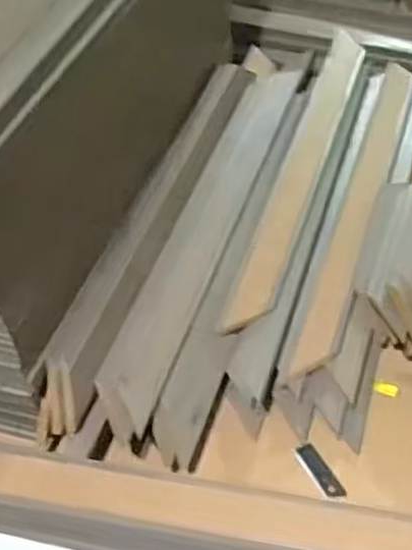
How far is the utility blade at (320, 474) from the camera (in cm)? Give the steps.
Endpoints: (300, 445), (340, 498)
Actual span: about 5.7 cm
Span in the image = sqrt((340 - 300)^2 + (498 - 445)^2) = 66 px
Focal length: about 710 px
Depth = focal length * actual span / span in the image = 710 * 5.7 / 66 = 61.3 cm
